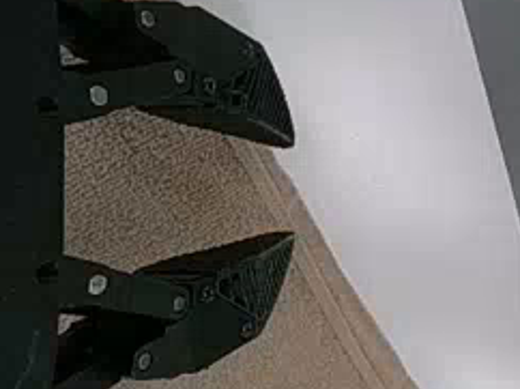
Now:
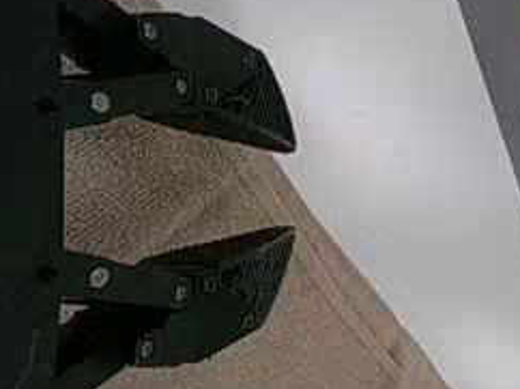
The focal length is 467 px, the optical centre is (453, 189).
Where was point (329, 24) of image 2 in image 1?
[355, 86]
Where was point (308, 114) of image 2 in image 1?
[328, 169]
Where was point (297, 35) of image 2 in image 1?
[325, 96]
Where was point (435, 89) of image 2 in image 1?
[449, 145]
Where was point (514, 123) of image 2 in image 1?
out of view
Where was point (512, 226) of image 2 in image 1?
[514, 276]
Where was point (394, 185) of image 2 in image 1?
[403, 236]
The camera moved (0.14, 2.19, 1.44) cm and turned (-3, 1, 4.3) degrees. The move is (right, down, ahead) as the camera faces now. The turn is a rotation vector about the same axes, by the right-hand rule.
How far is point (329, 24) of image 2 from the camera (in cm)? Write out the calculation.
Match in image 1: (355, 86)
Lens distortion: small
Without the rotation = (355, 86) rotated by (3, -1, -4.3) degrees = (337, 68)
Disparity in y = 68 - 24 = 44 px
Pixels from centre = 68 - 189 = -121 px
Depth = (focal length · move down - pixels from centre · move ahead) / disparity = (467 · 2.19 - (-121) · 1.44) / 44 = (1022.73 - (-174.24)) / 44 = 1196.97 / 44 = 27.2 cm
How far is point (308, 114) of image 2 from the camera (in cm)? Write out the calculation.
Match in image 1: (328, 169)
Lens distortion: small
Without the rotation = (328, 169) rotated by (3, -1, -4.3) degrees = (317, 154)
Disparity in y = 154 - 114 = 40 px
Pixels from centre = 154 - 189 = -35 px
Depth = (focal length · move down - pixels from centre · move ahead) / disparity = (467 · 2.19 - (-35) · 1.44) / 40 = (1022.73 - (-50.4)) / 40 = 1073.13 / 40 = 26.8 cm
